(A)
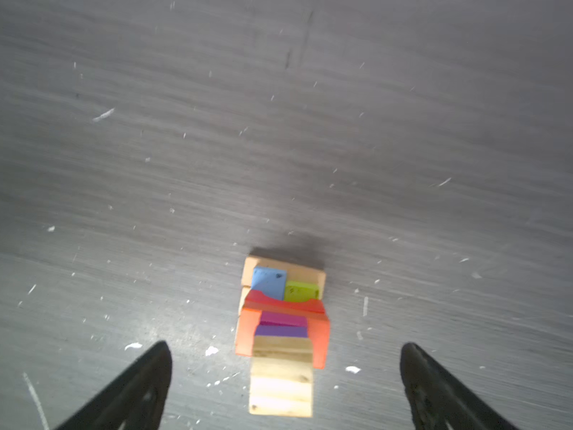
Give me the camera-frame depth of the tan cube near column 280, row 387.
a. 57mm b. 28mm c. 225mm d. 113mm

d

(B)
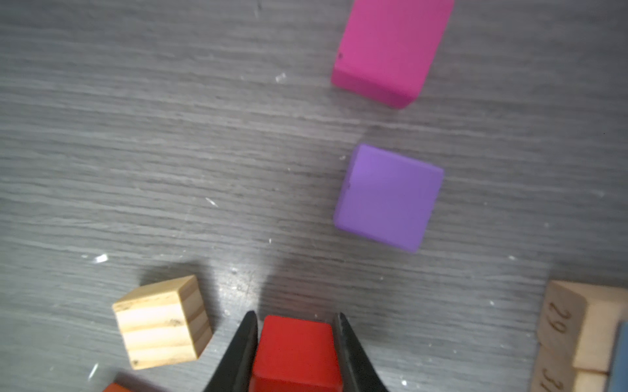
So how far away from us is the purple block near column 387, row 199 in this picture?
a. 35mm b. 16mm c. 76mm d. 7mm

c

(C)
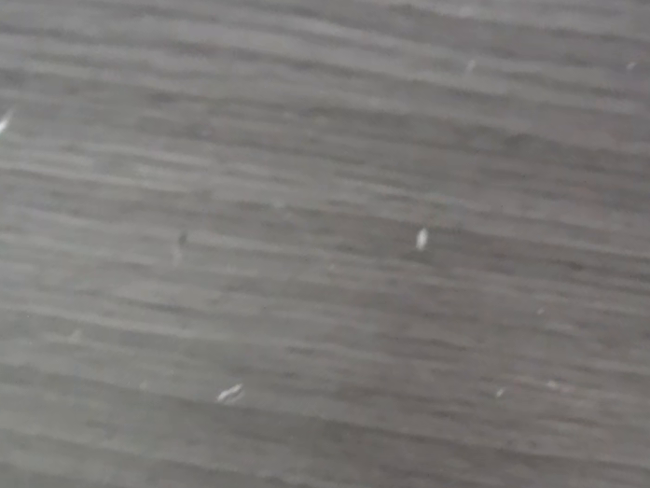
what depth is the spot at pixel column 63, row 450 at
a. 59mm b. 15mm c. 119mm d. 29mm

c

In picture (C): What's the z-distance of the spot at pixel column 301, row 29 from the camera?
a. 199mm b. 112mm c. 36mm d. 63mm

b

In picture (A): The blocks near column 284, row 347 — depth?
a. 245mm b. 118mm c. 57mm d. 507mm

b

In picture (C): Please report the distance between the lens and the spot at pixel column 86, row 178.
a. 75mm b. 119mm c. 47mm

b

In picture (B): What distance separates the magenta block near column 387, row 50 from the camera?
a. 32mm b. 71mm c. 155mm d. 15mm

b

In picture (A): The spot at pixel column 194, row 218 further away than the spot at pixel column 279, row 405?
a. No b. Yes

b

